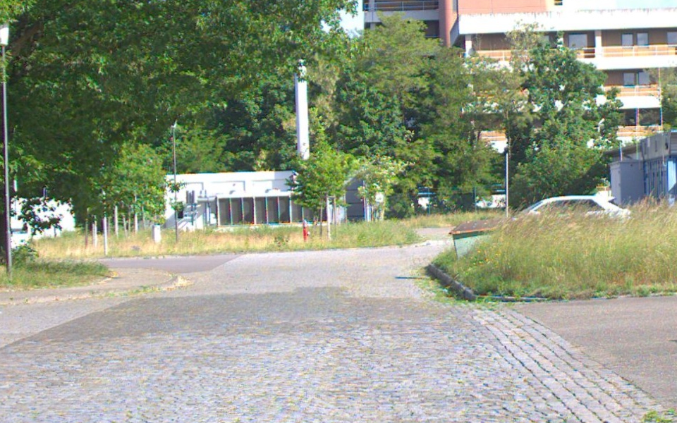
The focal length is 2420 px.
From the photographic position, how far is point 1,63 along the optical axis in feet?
144

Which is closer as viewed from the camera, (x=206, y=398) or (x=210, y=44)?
(x=206, y=398)

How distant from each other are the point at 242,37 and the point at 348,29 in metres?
2.52

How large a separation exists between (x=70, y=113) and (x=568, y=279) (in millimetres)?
20534

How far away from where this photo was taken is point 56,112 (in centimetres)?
5462

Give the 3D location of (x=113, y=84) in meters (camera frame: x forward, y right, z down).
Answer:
(52.04, -4.81, -2.71)

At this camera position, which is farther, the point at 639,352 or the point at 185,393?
the point at 639,352

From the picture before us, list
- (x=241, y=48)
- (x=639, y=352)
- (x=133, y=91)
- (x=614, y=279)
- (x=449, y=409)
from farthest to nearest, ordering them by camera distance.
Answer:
(x=133, y=91) → (x=241, y=48) → (x=614, y=279) → (x=639, y=352) → (x=449, y=409)

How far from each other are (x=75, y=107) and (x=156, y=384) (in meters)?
41.9

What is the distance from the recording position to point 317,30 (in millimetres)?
55322

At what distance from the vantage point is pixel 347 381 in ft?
67.0

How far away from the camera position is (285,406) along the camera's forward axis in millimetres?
17979

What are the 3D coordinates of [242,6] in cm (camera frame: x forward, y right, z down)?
(5151, -203, -432)

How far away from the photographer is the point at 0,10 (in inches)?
1652

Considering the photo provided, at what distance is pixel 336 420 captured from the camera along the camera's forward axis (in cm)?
1683

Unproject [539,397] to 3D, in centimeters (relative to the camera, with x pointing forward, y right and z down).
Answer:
(1857, 155, 142)

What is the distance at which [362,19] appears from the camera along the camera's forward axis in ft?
174

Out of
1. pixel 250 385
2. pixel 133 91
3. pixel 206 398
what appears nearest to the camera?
pixel 206 398

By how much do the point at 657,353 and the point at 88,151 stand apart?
37877 millimetres

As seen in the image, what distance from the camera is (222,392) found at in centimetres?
1966

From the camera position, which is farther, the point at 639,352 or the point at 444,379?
the point at 639,352

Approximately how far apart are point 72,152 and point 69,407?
43.4m

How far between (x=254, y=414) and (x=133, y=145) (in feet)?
136
